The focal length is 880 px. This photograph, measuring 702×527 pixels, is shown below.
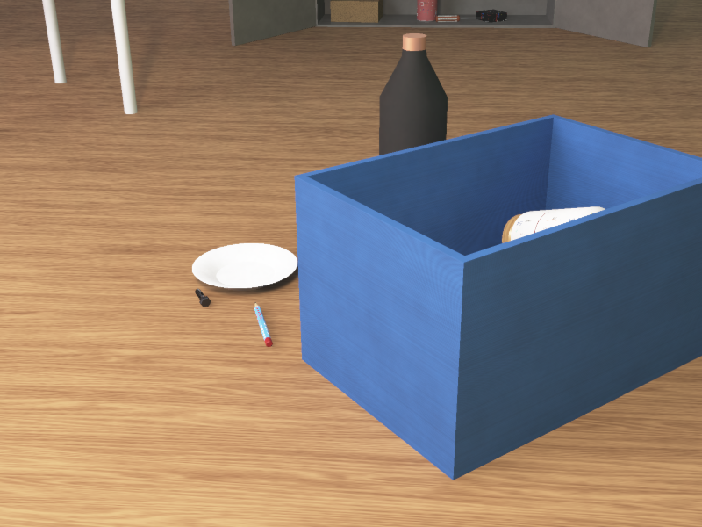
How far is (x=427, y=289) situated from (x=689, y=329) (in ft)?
1.196

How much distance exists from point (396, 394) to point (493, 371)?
4.33 inches

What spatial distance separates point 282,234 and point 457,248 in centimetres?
34.3

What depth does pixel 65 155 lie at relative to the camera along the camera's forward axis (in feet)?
5.487

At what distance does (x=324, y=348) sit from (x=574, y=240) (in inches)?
11.85

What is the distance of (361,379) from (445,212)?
248mm

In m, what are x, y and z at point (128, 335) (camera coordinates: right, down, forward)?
(-0.266, 0.086, 1.049)

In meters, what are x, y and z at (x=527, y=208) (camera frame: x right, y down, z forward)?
(0.225, -0.070, 1.116)

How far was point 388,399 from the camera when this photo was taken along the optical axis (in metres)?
0.859

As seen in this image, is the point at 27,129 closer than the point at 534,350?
No

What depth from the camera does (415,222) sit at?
1.010 metres

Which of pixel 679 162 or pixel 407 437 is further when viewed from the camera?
pixel 679 162

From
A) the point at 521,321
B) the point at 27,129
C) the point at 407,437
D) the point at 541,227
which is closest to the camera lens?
the point at 521,321

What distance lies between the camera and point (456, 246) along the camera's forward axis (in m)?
1.064

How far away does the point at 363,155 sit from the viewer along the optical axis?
1.657 m

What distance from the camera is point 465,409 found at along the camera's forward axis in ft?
2.543

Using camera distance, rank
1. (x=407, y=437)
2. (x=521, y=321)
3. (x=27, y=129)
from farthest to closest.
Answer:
(x=27, y=129) → (x=407, y=437) → (x=521, y=321)

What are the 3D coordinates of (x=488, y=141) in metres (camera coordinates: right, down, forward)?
(0.162, -0.143, 1.033)

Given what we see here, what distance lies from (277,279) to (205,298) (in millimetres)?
97

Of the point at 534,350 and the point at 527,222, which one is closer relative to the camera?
the point at 534,350

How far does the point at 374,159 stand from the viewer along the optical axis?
94.5 centimetres

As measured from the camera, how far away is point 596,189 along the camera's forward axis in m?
1.058

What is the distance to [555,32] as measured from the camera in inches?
107.34
